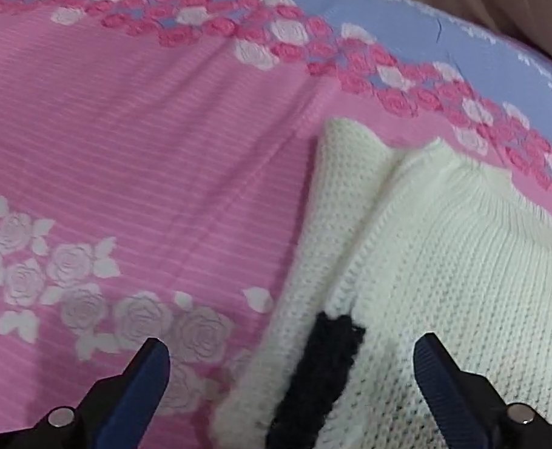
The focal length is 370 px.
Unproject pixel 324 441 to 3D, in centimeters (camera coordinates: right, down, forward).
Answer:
(1.4, 6.5, 9.8)

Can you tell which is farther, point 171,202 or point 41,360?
point 171,202

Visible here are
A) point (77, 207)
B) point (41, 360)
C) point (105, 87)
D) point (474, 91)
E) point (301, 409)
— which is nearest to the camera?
point (301, 409)

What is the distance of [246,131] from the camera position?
8.55 inches

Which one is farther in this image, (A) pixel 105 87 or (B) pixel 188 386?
(A) pixel 105 87

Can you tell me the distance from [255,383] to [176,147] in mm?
137

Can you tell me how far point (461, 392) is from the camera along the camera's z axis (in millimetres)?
78

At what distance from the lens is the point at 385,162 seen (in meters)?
0.19

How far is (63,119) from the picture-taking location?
0.642ft

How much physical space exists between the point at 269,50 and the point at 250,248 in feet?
0.59

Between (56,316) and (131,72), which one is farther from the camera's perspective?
(131,72)

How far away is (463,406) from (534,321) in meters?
0.10

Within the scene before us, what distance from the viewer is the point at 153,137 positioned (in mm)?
200

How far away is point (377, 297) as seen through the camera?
132 millimetres

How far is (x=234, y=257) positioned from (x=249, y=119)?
9.6 centimetres

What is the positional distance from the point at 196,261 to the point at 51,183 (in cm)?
9.1

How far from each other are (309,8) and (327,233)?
0.928 feet

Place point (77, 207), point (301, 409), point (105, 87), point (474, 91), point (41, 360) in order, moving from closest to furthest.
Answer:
point (301, 409)
point (41, 360)
point (77, 207)
point (105, 87)
point (474, 91)

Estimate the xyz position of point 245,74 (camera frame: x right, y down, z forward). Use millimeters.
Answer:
(-22, -106, 250)

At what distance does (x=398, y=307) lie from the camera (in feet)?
0.43

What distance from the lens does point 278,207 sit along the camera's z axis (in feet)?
0.63

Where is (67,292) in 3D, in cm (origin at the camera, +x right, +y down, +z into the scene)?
(-9.1, 2.9, 14.3)

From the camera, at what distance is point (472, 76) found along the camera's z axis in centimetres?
35.1
